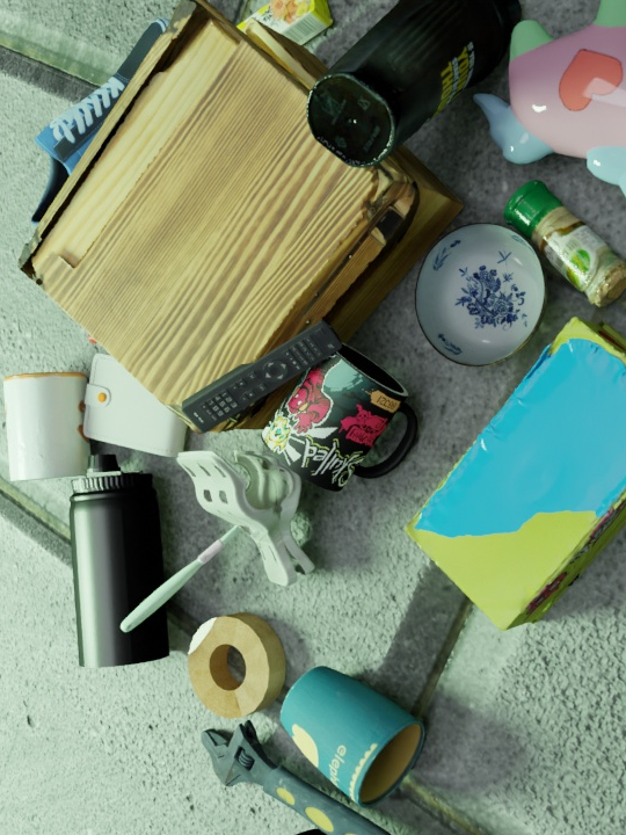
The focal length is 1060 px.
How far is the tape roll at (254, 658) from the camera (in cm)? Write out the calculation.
Opposite edges: (236, 613), (236, 718)
Real size parallel to the image plane ~ 9.7 cm
Apparent size = 718 - 613 = 105 px
Depth = focal length * real size / apparent size = 1060 * 9.7 / 105 = 97.9 cm
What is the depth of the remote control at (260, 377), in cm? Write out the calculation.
Opposite edges: (187, 422), (334, 332)
Real size parallel to the image plane ~ 13.6 cm
Apparent size = sqrt((334 - 187)**2 + (422 - 332)**2) = 172 px
Depth = focal length * real size / apparent size = 1060 * 13.6 / 172 = 83.8 cm
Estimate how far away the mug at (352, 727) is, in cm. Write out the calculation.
Opposite edges: (293, 684), (406, 774)
Real size parallel to the image plane ~ 12.3 cm
Apparent size = sqrt((406 - 293)**2 + (774 - 684)**2) = 144 px
Depth = focal length * real size / apparent size = 1060 * 12.3 / 144 = 90.5 cm
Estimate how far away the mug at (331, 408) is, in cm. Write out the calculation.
Opposite edges: (389, 374), (302, 479)
Real size parallel to the image plane ~ 11.4 cm
Apparent size = sqrt((389 - 302)**2 + (479 - 374)**2) = 136 px
Depth = focal length * real size / apparent size = 1060 * 11.4 / 136 = 88.9 cm
